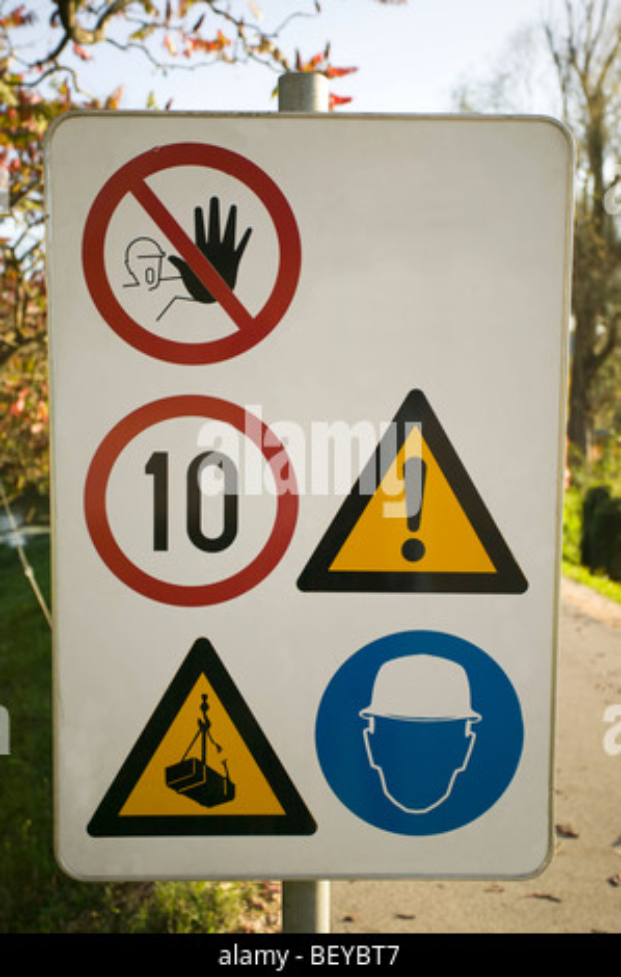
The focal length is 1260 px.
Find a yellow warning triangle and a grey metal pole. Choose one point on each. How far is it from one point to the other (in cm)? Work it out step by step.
Yellow warning triangle: pixel (414, 520), depth ~ 146.9 cm
Grey metal pole: pixel (304, 894), depth ~ 152.8 cm
Offset across the image ~ 47.4 cm
Depth offset = 152.8 - 146.9 = 5.9 cm
Distance = sqrt(offset across the image**2 + depth offset**2) = sqrt(47.4**2 + 5.9**2) = 47.8 cm
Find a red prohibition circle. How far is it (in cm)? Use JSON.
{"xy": [192, 252], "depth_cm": 144.7}
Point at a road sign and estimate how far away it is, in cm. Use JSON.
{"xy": [308, 493], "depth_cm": 145.6}
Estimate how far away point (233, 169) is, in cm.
145.3
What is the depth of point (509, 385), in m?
1.450
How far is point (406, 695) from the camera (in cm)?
148.6
